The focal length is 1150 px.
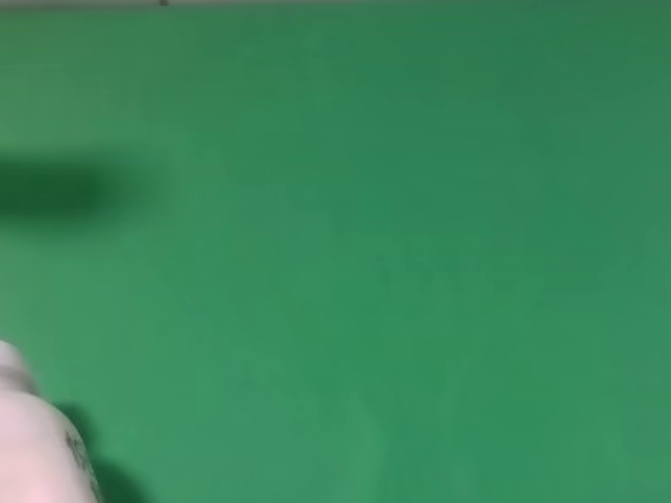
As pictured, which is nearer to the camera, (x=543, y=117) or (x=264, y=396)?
(x=264, y=396)

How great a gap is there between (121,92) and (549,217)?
0.237 meters

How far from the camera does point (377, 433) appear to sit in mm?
438

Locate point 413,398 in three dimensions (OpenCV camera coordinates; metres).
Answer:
(0.031, 0.058, 0.451)

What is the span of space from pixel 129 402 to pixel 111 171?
15.2 cm

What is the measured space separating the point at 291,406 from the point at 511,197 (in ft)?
0.534

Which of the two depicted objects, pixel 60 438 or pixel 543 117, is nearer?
pixel 60 438

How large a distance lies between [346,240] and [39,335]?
14.1 centimetres

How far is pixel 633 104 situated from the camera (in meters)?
0.600

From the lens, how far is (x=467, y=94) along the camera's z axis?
2.002 ft

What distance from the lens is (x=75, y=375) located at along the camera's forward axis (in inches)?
18.25

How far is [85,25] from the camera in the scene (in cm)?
66.8

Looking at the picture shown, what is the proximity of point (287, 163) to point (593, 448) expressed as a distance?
21.8cm

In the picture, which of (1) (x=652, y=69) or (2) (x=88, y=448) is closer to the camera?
(2) (x=88, y=448)

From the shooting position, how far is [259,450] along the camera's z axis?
0.433m

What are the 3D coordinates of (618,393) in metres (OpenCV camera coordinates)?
(0.112, 0.056, 0.451)

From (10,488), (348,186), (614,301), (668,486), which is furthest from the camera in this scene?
(348,186)

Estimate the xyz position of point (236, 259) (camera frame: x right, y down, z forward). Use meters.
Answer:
(-0.044, 0.003, 0.515)

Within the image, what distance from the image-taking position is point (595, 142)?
0.576m

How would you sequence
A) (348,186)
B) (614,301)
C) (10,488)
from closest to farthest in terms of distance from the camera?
(10,488) → (614,301) → (348,186)

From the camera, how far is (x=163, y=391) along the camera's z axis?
0.456 meters

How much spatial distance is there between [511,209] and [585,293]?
6.4cm

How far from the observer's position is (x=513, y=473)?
422mm
